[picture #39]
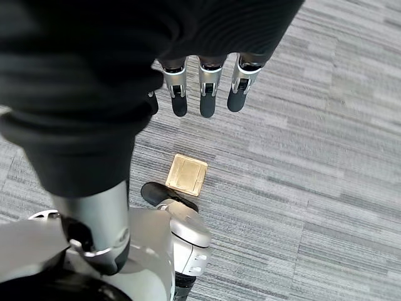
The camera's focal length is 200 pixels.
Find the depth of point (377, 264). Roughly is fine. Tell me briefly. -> Approximately 587 millimeters.
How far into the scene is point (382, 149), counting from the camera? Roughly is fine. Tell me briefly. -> About 622 millimeters.
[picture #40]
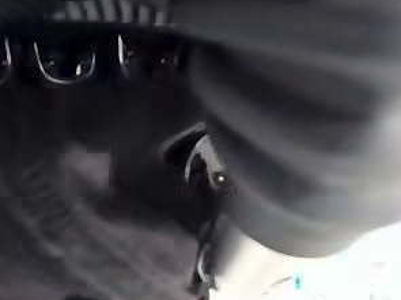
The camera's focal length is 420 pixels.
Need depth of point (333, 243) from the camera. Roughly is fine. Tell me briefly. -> 78 millimeters.
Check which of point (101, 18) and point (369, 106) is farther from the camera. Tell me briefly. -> Probably point (101, 18).
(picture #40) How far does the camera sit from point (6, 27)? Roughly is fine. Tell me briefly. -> About 78 millimeters from the camera.
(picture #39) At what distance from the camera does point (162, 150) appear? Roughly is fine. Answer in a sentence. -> Point (162, 150) sits about 604 millimeters away.
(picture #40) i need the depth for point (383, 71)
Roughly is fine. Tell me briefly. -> Around 51 millimeters.
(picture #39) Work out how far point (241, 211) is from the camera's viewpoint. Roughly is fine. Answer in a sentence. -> The camera is 598 millimeters from point (241, 211).
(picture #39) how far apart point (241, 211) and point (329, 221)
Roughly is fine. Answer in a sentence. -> I get 270 millimeters.
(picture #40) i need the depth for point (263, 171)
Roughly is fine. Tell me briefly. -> 67 millimeters.
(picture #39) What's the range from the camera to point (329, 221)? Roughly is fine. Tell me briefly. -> Approximately 600 millimeters.
